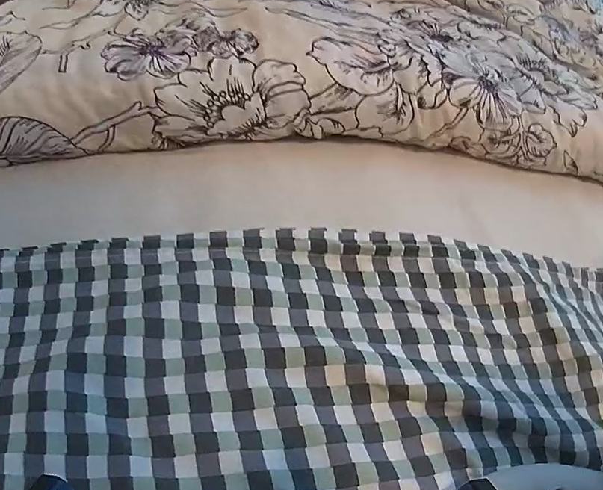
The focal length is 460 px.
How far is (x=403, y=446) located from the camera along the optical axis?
188 millimetres

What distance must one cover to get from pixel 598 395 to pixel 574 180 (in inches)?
10.83

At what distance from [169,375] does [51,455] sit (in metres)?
0.064

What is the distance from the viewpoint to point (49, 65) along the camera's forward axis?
0.950 feet

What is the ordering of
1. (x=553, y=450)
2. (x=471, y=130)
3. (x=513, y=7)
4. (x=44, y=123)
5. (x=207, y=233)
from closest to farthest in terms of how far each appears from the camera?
(x=553, y=450)
(x=207, y=233)
(x=44, y=123)
(x=471, y=130)
(x=513, y=7)

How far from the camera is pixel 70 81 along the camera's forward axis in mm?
286

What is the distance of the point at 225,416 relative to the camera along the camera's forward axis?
0.184 m

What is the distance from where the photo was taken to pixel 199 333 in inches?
8.31

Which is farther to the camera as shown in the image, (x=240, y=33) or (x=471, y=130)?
(x=471, y=130)

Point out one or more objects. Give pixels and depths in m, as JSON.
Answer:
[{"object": "bed", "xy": [205, 196], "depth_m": 0.297}, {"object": "checked cloth", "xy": [205, 405], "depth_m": 0.186}, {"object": "bunched floral quilt", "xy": [244, 25], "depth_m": 0.340}]

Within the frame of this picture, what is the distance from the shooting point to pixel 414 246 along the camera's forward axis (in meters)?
0.269

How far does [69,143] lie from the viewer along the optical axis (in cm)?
30.1

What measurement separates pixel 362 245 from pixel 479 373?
0.314ft

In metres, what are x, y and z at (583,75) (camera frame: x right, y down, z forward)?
(0.326, -0.217, 0.443)

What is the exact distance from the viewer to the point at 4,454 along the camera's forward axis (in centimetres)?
14.8

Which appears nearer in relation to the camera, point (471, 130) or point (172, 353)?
point (172, 353)

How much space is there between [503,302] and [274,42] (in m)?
0.240

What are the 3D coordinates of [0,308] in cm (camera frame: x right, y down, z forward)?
(-15.7, 2.6, 20.4)
